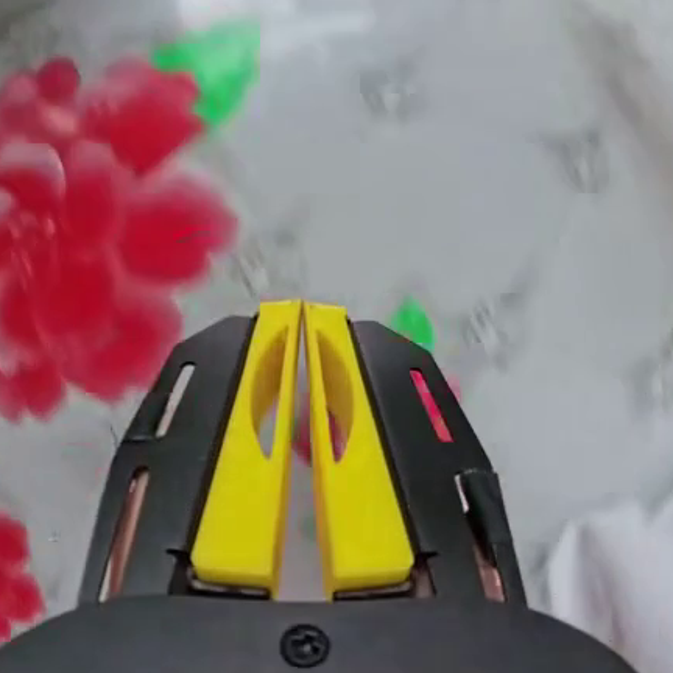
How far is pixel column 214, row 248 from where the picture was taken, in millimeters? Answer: 178
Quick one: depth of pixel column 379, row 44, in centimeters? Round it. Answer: 19
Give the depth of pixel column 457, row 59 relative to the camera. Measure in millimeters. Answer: 193
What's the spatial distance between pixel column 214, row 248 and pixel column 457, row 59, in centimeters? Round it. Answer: 16
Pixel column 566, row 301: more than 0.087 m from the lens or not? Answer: Yes.
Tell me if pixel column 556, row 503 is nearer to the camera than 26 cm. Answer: Yes.
